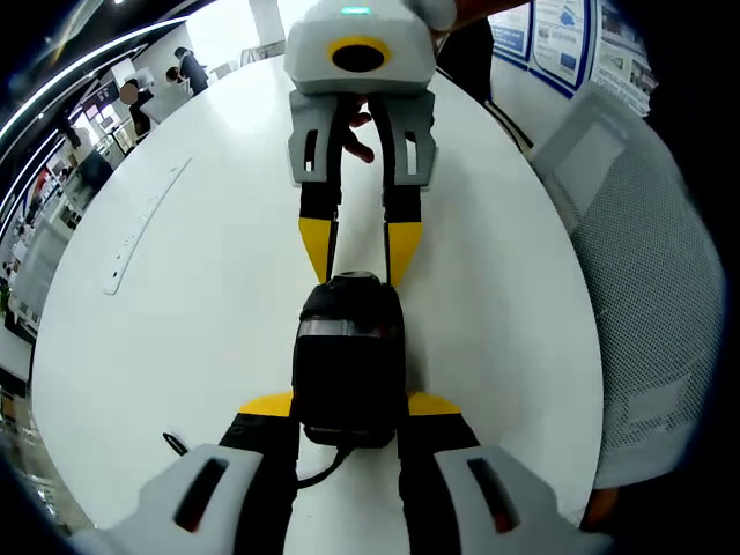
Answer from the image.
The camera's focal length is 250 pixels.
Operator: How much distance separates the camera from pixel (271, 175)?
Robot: Approx. 26.7 centimeters
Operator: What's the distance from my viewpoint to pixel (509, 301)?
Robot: Approx. 16.9 centimeters
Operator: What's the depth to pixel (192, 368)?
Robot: Approx. 16.1 centimeters
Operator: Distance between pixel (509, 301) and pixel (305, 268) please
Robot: Approx. 16.8 centimeters
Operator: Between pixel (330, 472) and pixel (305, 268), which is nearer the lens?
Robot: Pixel (330, 472)
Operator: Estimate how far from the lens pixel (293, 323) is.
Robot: Approx. 17.5 centimeters
